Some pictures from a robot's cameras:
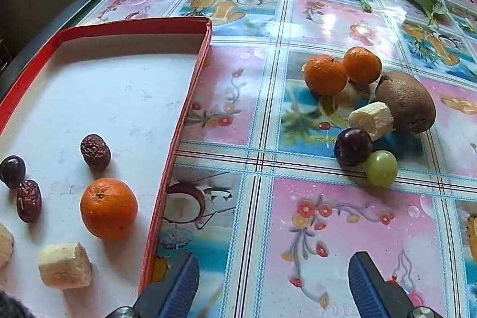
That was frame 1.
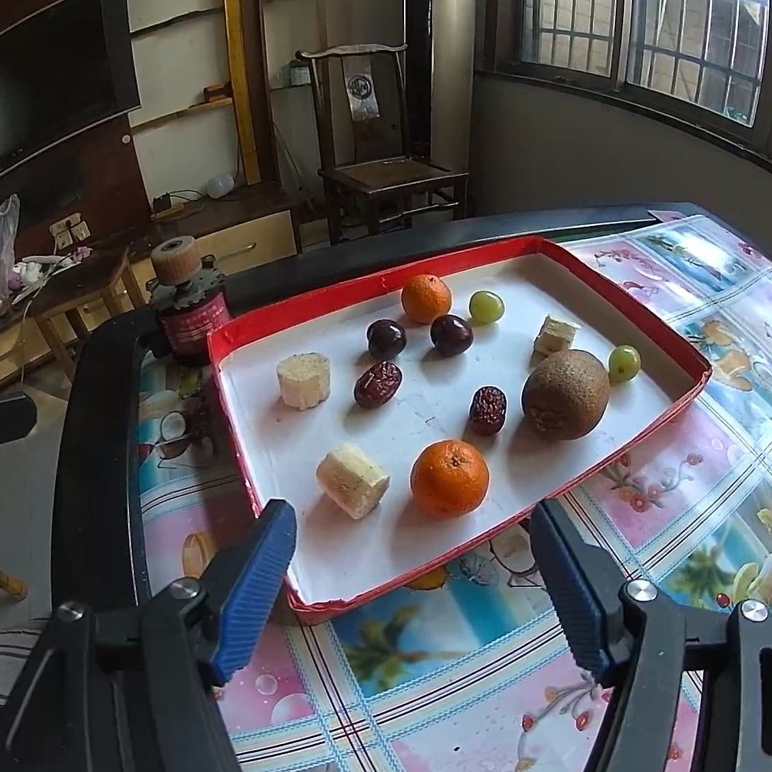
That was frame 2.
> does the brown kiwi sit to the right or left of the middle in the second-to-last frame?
right
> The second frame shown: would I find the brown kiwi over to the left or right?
right
